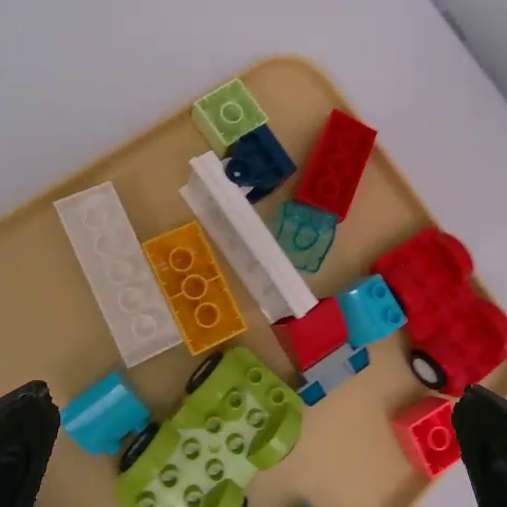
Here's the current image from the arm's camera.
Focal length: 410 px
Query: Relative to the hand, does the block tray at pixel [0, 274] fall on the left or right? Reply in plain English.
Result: To bring the tool in line with the block tray at pixel [0, 274], nudge it left.
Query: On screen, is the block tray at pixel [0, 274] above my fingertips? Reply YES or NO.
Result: YES.
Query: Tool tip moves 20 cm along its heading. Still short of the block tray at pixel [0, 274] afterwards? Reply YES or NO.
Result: NO
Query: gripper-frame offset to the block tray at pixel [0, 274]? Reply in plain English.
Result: In the gripper's own frame, the offset from the fingertips to the block tray at pixel [0, 274] is 13.7 cm left, 3.3 cm down and 12.5 cm forward.
